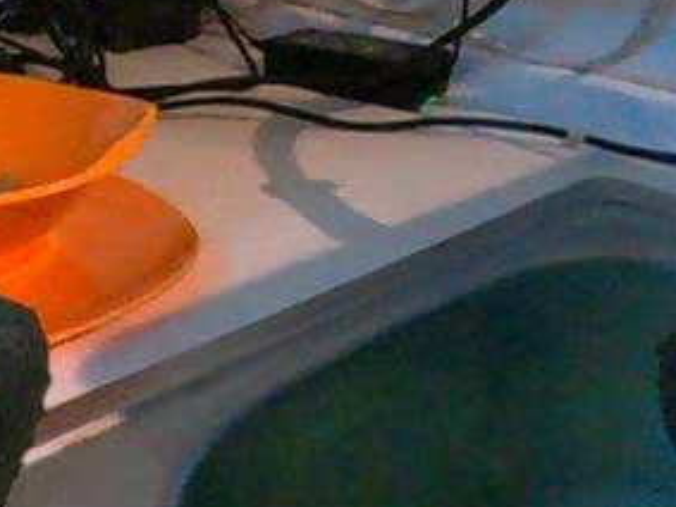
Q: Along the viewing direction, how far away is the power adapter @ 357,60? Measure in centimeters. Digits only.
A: 64.2
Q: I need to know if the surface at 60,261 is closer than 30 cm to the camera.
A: No
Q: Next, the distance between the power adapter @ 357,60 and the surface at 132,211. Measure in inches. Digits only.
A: 9.5
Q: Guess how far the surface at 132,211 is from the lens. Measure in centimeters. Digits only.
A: 45.5
